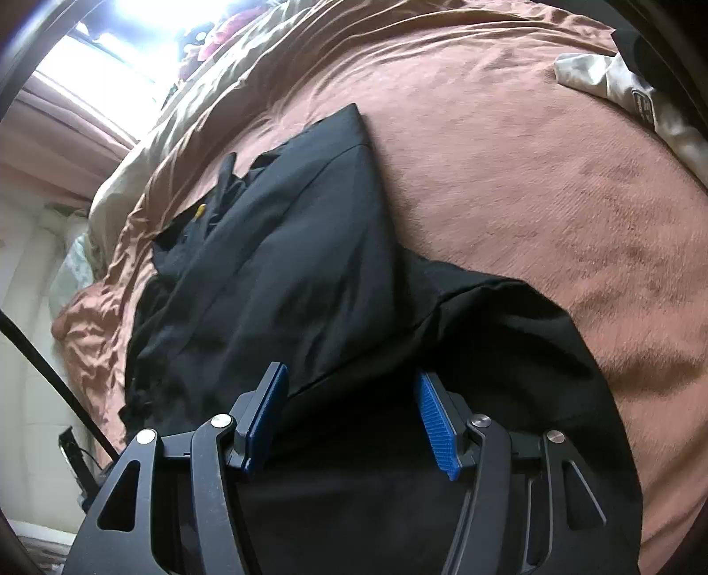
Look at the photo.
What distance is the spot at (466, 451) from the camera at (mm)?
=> The depth is 65 millimetres.
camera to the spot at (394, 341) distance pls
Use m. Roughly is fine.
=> Somewhere near 0.11 metres.
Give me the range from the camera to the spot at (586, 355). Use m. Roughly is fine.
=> Maybe 0.08 metres.
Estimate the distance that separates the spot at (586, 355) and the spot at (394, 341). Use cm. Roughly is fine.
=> About 8 centimetres, straight-line.
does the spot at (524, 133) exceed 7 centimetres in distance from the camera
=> yes
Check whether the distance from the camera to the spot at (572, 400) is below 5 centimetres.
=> no
